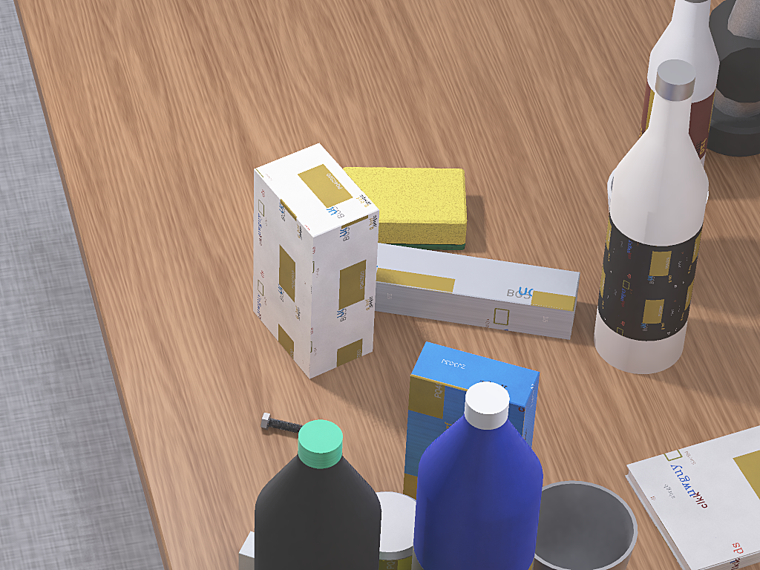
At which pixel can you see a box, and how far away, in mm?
[476, 291], 2458 mm

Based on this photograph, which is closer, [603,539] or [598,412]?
[603,539]

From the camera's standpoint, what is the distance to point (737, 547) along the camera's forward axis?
2.300 m

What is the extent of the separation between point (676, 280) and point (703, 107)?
0.217m

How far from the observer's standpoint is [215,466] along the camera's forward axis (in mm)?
2359

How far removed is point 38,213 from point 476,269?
1.395 meters

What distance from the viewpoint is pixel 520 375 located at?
2197 mm

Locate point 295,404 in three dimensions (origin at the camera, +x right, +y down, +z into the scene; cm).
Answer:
(-7.0, 9.9, 240.9)

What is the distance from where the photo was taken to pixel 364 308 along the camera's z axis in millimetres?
2409

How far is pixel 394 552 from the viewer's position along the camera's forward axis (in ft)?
7.036

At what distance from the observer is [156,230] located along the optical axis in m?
2.548

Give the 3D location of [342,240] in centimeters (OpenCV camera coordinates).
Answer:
(-3.0, -3.6, 233.5)

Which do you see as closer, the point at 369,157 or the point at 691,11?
the point at 691,11

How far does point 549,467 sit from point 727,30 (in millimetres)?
459

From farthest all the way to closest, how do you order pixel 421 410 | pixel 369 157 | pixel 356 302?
pixel 369 157
pixel 356 302
pixel 421 410

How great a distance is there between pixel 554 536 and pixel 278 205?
1.144 feet

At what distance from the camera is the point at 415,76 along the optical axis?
2.703 meters

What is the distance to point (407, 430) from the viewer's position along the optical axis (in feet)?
7.337
